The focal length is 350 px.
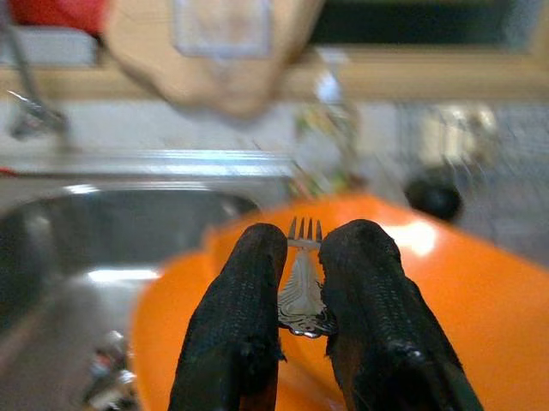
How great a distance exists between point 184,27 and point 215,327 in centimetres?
47.7

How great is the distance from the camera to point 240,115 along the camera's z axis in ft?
1.727

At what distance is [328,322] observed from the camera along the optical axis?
0.085 m

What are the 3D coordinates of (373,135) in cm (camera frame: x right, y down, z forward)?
(15.7, -10.6, 53.9)

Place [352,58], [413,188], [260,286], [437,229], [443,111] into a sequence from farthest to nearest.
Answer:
[352,58] → [443,111] → [413,188] → [437,229] → [260,286]

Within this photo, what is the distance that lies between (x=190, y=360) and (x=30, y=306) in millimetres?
518

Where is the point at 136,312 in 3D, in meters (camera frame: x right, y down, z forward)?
(-0.085, 0.068, 0.215)

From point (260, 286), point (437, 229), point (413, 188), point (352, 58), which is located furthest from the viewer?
point (352, 58)

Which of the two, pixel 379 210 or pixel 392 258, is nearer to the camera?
pixel 392 258

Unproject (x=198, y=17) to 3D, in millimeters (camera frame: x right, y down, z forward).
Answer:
(-99, -245, 450)

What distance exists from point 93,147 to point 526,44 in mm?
730

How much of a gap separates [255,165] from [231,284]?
0.476 metres

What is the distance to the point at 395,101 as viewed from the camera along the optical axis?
0.525 metres

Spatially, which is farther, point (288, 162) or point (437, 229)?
point (288, 162)

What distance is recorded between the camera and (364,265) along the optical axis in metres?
0.074

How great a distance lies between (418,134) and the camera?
46.1cm

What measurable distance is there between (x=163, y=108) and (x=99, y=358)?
36.1 centimetres

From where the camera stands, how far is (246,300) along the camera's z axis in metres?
0.066

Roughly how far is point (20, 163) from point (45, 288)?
0.213 metres

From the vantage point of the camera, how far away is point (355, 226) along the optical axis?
0.092 metres

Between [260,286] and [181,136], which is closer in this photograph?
[260,286]

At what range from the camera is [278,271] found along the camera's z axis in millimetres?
85

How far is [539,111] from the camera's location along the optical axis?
516 millimetres
